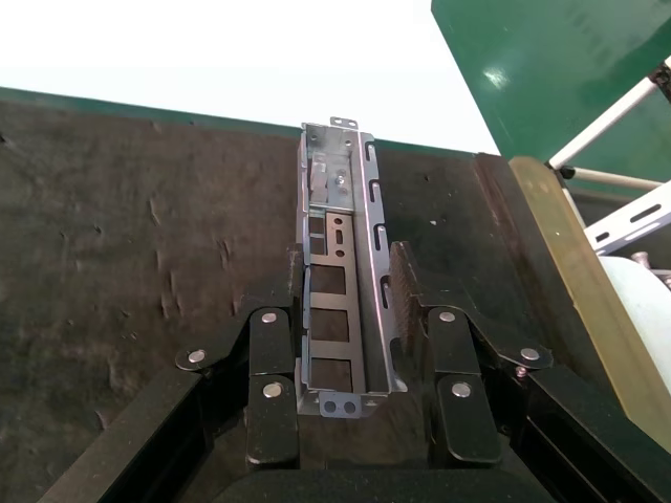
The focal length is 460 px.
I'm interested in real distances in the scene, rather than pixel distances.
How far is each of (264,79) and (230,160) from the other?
3.26 inches

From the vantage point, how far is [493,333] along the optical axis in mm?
116

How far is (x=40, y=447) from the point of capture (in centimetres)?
14.2

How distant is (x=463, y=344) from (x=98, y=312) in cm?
13.5

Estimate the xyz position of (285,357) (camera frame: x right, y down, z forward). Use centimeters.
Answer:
(-1.1, 2.4, 10.3)

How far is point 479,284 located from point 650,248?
1.074 m

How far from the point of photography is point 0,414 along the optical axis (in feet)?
0.466

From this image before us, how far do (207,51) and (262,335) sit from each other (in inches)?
8.61

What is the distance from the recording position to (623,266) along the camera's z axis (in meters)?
0.373

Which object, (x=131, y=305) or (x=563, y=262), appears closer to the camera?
(x=131, y=305)

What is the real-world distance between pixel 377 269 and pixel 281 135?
0.111 m

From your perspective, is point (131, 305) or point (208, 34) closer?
point (131, 305)

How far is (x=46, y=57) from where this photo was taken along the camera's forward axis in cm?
22.2

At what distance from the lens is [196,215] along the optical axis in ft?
0.668

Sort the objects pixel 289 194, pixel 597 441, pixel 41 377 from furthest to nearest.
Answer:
pixel 289 194 → pixel 41 377 → pixel 597 441

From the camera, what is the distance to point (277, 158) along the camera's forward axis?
0.236 meters

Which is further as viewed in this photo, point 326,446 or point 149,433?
point 326,446

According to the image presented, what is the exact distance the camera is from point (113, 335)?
0.550 feet

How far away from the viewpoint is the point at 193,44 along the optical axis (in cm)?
26.7

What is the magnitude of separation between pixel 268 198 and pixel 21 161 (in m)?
0.105

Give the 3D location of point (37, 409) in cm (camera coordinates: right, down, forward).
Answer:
(-9.9, 5.3, 14.7)

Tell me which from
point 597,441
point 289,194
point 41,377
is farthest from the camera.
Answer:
point 289,194

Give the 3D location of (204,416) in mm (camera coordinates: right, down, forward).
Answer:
(-29, 37, 101)
